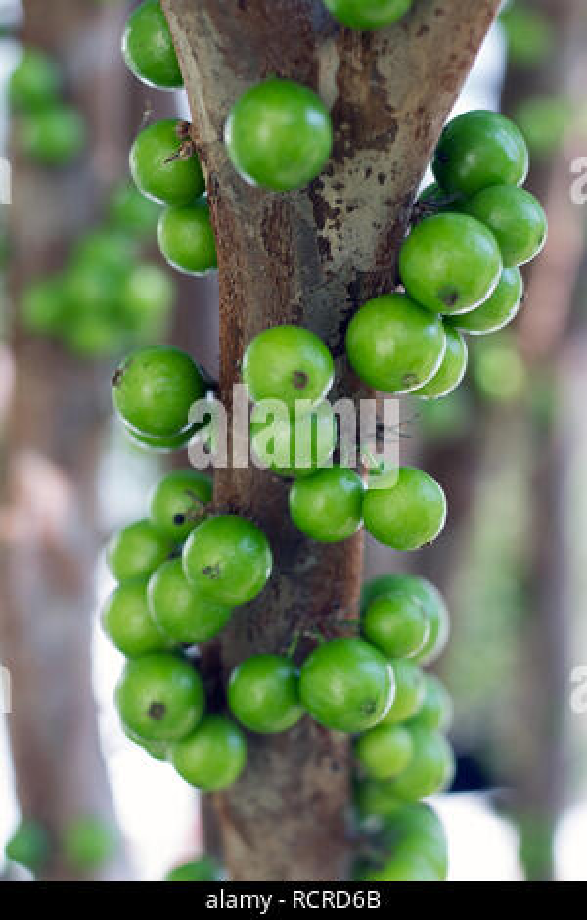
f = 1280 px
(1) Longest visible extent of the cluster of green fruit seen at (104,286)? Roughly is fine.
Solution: around 6cm
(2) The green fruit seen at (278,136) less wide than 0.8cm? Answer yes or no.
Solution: no
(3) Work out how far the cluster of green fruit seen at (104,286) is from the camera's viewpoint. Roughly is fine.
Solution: around 45cm
